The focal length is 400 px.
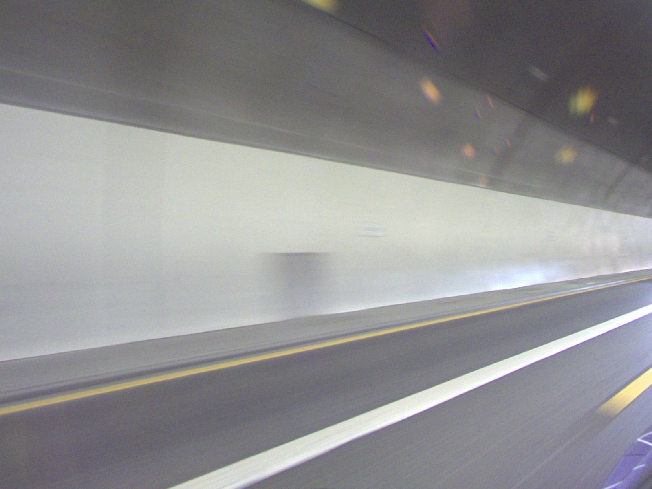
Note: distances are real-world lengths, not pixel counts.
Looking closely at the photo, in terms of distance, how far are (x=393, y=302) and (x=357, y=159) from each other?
3256mm

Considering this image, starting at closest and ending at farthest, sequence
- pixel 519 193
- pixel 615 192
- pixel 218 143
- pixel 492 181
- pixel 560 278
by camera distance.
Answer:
pixel 218 143 → pixel 492 181 → pixel 519 193 → pixel 560 278 → pixel 615 192

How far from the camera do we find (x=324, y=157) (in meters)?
7.93

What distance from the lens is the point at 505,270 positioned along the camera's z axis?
13.0 m

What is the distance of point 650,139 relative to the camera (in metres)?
16.7

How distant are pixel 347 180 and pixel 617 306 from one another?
6.98 meters

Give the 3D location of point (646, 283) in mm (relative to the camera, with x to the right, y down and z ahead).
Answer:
(11855, 1389, 15035)

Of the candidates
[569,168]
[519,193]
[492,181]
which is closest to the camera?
[492,181]

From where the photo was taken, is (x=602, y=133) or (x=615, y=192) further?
(x=615, y=192)

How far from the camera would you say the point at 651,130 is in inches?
623

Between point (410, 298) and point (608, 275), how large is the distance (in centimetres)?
1314

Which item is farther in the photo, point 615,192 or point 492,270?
point 615,192

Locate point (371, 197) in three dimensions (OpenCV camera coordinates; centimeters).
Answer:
(103, -101, 909)

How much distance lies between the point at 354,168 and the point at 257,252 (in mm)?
2770

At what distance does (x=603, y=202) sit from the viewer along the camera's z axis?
60.2 feet

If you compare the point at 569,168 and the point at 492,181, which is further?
the point at 569,168

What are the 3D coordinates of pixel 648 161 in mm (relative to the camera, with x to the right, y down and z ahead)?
(14832, -3651, 18570)

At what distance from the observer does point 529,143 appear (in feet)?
39.4

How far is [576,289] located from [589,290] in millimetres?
383

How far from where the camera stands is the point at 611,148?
15355mm

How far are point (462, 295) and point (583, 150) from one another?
770 cm

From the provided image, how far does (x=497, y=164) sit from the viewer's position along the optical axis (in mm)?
11751

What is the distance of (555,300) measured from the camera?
10.4 m
